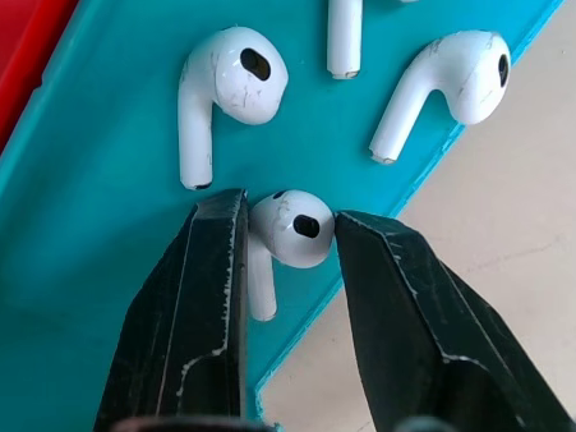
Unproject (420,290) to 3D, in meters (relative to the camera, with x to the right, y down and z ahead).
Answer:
(0.018, 0.010, 0.069)

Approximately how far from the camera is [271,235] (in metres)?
0.094

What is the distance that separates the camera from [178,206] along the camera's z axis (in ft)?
0.318

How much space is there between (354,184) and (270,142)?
2.1 cm

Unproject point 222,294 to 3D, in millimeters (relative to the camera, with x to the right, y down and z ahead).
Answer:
(-8, 10, 64)

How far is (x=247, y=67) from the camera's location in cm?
8.0

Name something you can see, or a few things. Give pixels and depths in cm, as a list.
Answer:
- teal tray (113,216): 9.4 cm
- earbuds (235,97): 8.2 cm

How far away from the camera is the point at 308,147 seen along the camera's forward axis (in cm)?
9.8

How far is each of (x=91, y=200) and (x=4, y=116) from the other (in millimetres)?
32

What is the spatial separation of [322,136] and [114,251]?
0.151 ft

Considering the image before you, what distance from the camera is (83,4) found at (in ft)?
0.191

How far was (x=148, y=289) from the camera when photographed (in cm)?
6.7

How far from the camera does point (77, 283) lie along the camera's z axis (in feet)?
0.319

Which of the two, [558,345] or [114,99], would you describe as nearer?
[114,99]

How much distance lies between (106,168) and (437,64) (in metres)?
0.062

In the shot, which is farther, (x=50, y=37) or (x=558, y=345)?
(x=558, y=345)

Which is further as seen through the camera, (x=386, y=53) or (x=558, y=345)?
(x=558, y=345)

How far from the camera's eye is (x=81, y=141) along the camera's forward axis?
0.086 m
